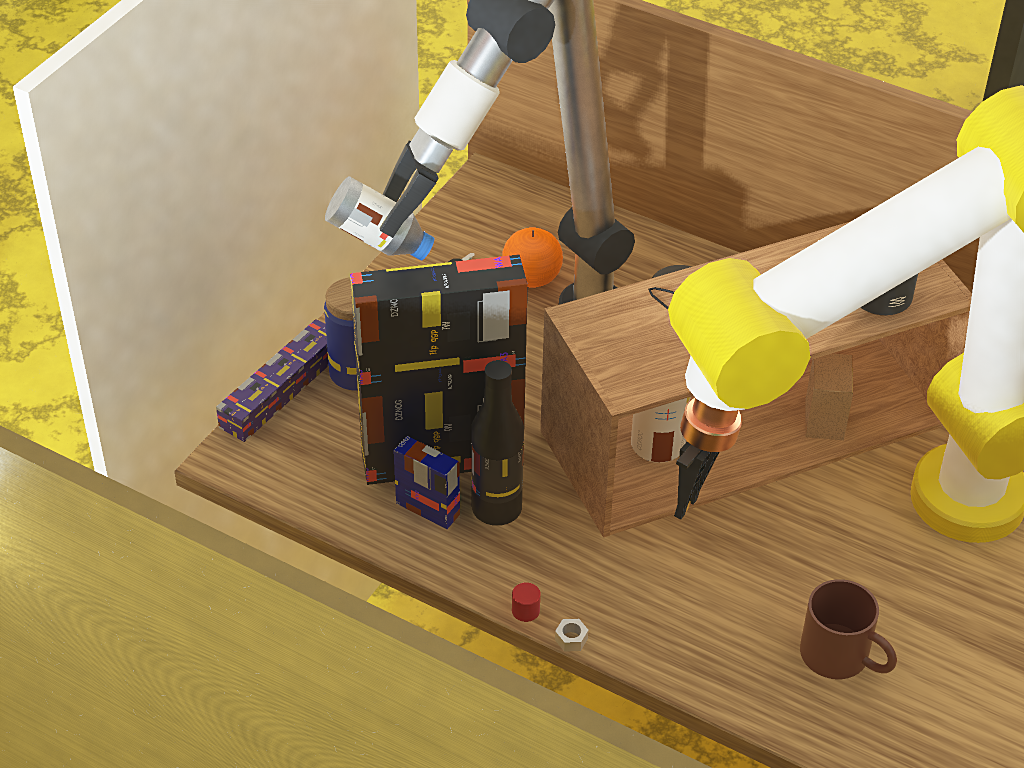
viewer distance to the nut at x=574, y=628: 7.1 feet
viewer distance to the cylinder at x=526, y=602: 7.1 feet
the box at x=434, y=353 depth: 7.2 feet
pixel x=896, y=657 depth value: 6.9 feet
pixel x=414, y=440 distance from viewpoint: 7.4 feet
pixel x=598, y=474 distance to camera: 7.3 feet
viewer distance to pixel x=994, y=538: 7.5 feet
